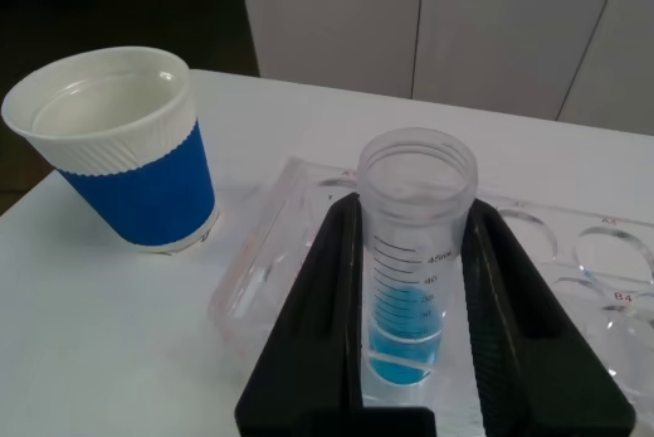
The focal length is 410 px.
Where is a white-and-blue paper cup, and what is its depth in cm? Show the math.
Pixel: (102, 108)
Edge pixels: (78, 192), (189, 79)
Size in pixels = √((189 − 78)² + (192 − 79)²) = 158 px
Real size ≈ 7.6 cm
Distance from the camera = focal length × real size / size in pixels = 410 × 7.6 / 158 = 19.7 cm
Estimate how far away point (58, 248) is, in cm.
23.7
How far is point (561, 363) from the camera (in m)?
0.073
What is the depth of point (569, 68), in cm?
98.2
